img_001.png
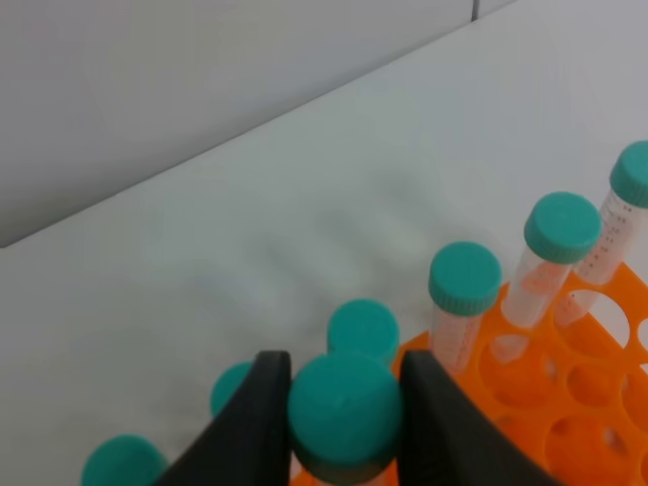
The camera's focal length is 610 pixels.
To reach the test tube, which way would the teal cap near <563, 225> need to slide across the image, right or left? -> Left.
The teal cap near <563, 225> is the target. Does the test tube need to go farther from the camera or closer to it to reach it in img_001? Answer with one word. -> Farther.
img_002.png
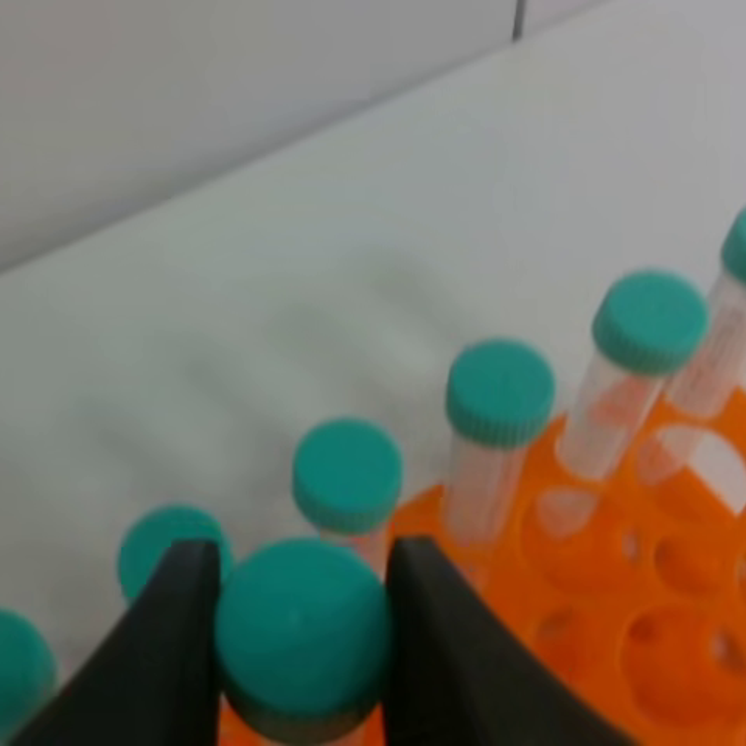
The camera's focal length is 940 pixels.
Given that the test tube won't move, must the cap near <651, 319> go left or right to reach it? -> Left.
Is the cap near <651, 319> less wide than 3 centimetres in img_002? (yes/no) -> Yes.
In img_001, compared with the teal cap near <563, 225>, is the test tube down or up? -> Down.
